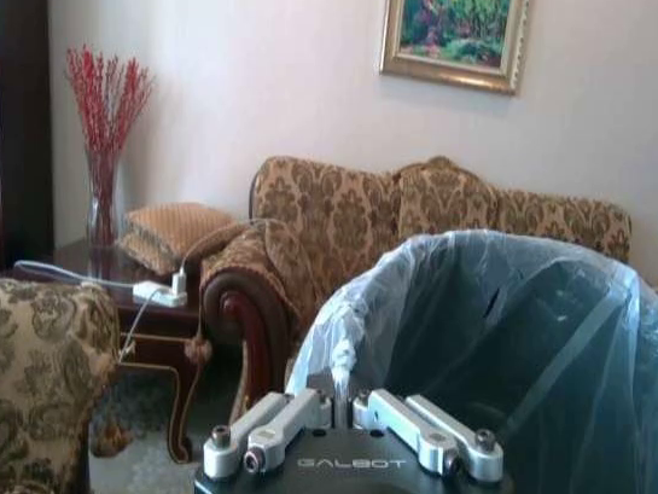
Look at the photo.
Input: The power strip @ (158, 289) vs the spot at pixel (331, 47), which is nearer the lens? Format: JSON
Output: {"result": "power strip @ (158, 289)"}
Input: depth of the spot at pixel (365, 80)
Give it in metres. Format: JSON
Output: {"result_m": 2.278}
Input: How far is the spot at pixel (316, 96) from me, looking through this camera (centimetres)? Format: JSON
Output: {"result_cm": 226.1}
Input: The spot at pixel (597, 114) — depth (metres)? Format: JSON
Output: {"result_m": 2.426}
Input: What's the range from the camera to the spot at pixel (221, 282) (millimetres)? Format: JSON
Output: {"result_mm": 1406}
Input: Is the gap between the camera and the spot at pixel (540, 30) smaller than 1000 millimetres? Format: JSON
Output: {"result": false}
